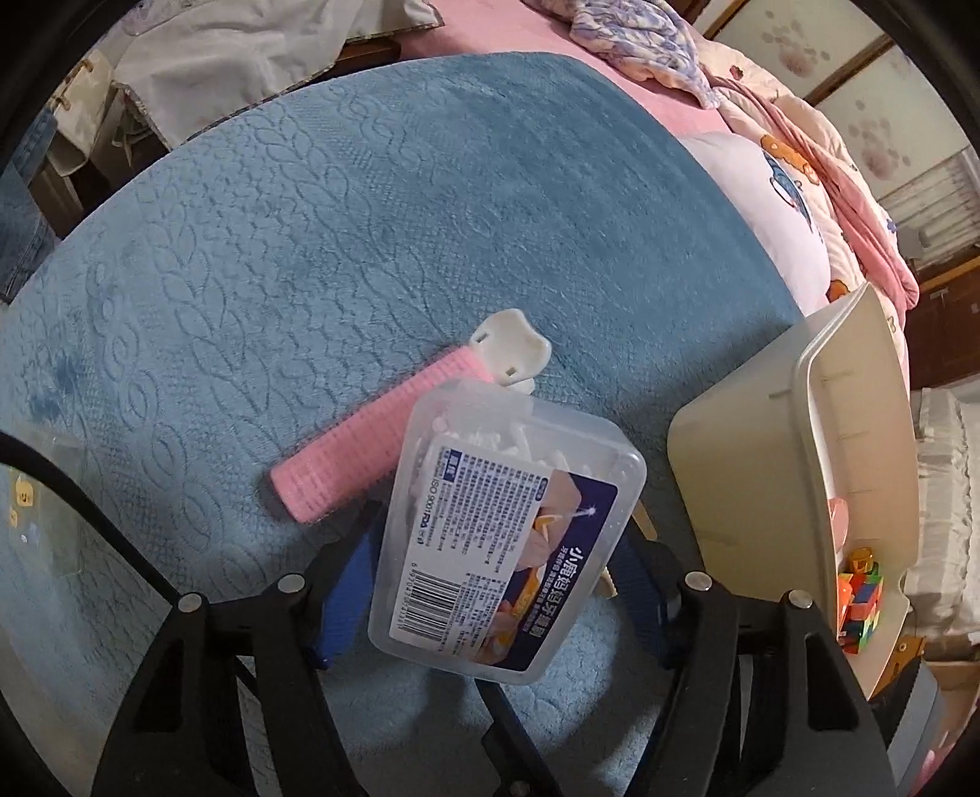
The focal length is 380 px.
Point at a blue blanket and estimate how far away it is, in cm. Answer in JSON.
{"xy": [338, 233], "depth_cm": 14.7}
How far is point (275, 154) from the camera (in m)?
0.144
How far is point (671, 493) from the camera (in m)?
0.171
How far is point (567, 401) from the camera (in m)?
0.163
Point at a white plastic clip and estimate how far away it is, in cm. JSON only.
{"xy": [505, 341], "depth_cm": 13.1}
